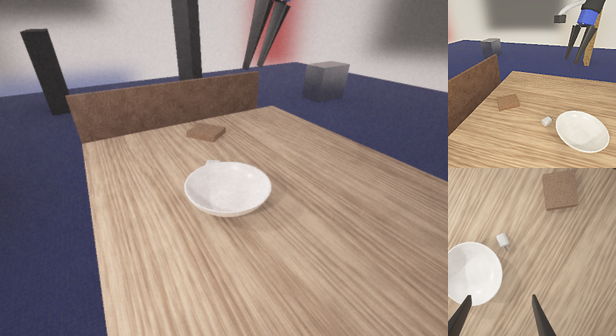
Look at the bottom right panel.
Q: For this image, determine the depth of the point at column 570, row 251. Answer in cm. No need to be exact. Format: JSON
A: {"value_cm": 42}
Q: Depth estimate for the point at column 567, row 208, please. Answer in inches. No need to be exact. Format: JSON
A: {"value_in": 16}
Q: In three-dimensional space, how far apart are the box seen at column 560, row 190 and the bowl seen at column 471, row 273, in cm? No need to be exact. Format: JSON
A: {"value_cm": 39}
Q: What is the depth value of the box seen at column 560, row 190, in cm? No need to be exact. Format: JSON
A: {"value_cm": 39}
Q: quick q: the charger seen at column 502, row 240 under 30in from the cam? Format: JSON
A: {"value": true}
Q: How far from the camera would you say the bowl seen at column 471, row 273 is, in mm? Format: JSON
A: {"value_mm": 373}
